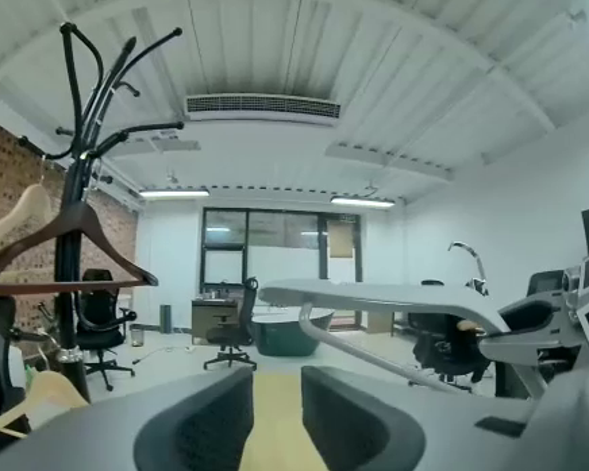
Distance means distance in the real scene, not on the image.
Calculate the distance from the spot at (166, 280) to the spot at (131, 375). 9.4 feet
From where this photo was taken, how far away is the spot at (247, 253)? 17.4 feet
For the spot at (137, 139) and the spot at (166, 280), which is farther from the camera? the spot at (166, 280)
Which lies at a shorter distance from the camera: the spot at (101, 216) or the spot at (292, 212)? the spot at (101, 216)
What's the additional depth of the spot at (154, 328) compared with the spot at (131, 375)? 7.2 feet
